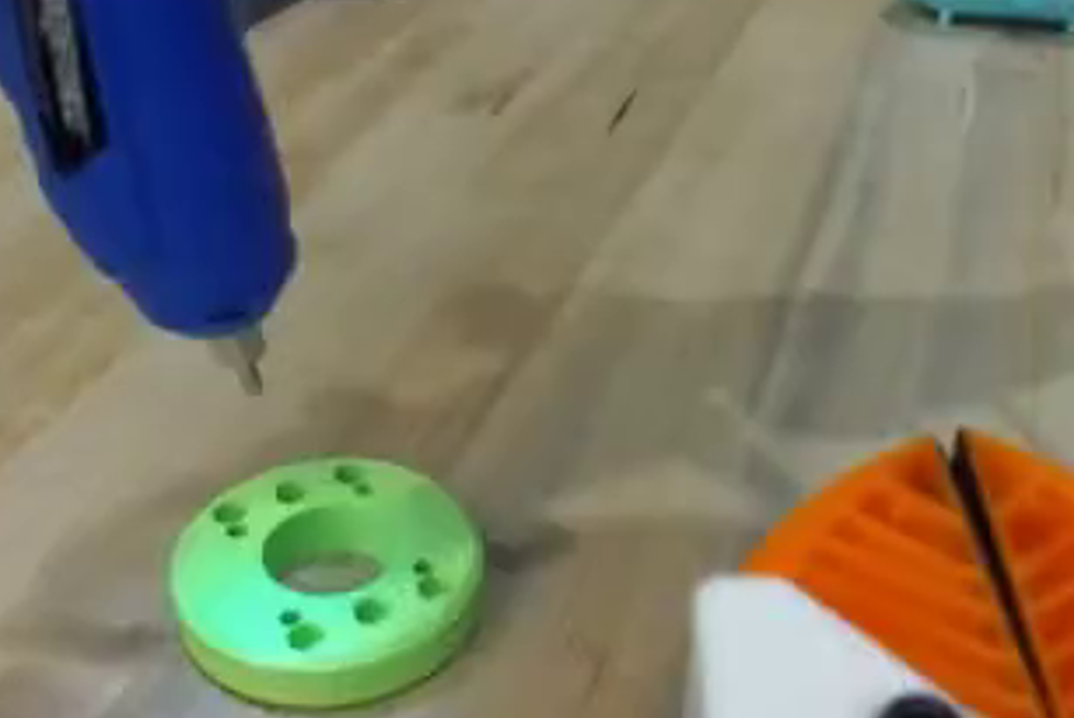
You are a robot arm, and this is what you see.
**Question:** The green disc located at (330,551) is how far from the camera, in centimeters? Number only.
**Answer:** 38.7

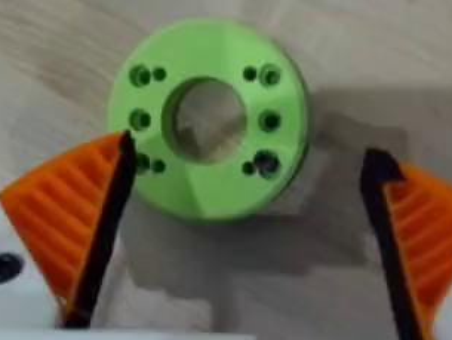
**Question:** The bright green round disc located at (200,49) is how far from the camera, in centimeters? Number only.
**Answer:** 23.3

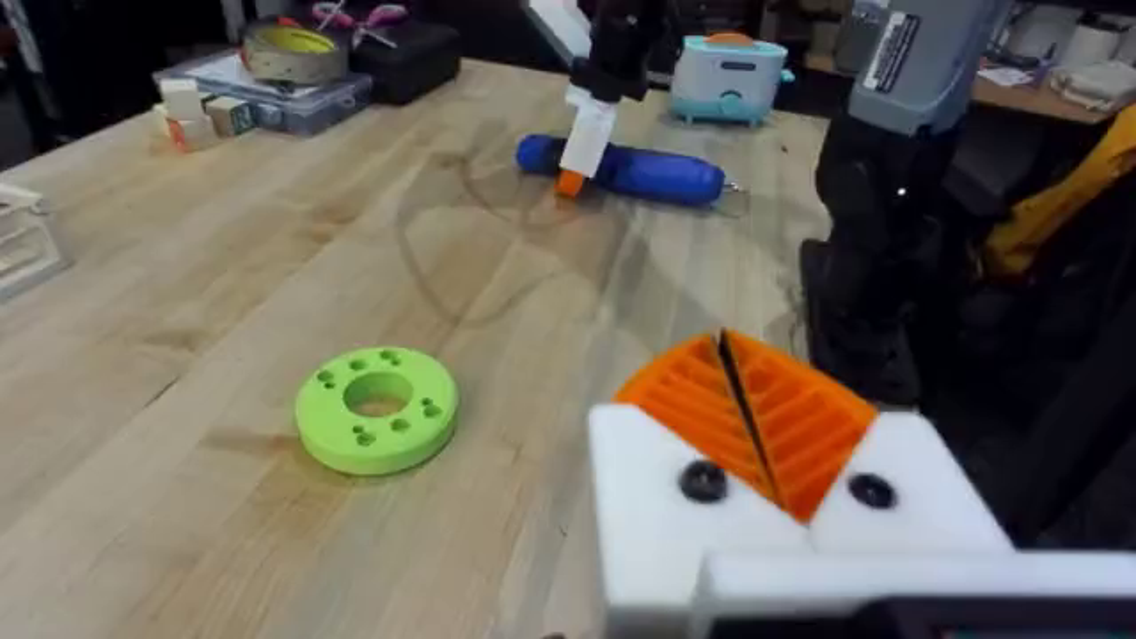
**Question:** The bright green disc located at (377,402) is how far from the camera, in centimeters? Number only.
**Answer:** 37.9

